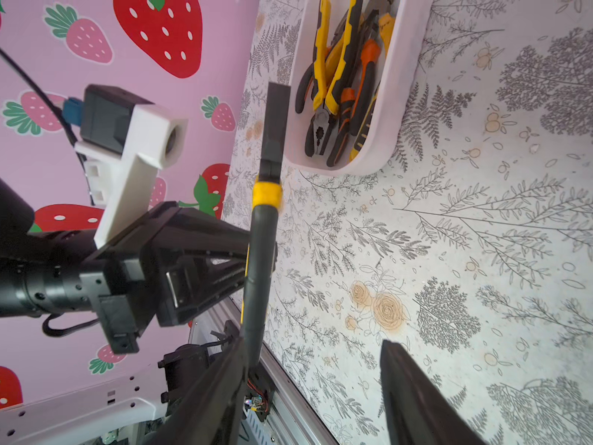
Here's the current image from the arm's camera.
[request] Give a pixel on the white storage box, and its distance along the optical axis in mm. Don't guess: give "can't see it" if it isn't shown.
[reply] 402,96, 258 mm
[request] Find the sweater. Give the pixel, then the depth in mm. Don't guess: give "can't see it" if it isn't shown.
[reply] can't see it
